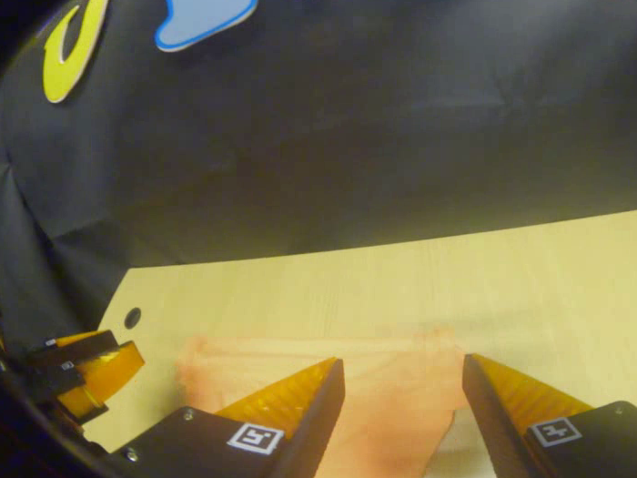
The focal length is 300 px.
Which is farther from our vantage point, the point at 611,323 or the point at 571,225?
the point at 571,225

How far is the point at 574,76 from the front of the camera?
6.45 inches

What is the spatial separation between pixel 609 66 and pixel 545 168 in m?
0.178

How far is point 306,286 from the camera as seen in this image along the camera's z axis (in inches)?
14.83

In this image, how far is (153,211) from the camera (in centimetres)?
42.0

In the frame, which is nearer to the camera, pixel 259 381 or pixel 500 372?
pixel 500 372

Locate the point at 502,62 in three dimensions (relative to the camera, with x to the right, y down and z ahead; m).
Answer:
(0.161, -0.198, 0.188)

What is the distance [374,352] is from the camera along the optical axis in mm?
267

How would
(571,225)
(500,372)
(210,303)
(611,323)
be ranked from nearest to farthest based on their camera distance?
(500,372) < (611,323) < (571,225) < (210,303)

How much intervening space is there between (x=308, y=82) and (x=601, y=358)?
1.372 feet

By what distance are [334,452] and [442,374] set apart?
0.133 m

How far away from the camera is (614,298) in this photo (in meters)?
0.181

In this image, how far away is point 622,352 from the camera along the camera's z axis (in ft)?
0.444

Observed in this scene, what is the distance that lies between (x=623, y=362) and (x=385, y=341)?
9.84 inches

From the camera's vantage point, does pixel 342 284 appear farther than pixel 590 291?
Yes

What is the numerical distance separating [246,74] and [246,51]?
2.9cm

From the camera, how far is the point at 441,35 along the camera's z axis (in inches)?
7.37

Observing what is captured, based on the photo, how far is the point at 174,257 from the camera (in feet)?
1.652

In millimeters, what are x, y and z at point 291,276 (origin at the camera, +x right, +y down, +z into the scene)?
(-39, 58, 403)

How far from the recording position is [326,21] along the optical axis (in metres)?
0.200

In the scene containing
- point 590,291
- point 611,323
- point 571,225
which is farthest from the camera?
point 571,225

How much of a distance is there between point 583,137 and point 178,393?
1.993 ft

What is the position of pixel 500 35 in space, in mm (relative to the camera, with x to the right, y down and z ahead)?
(152, -223, 168)
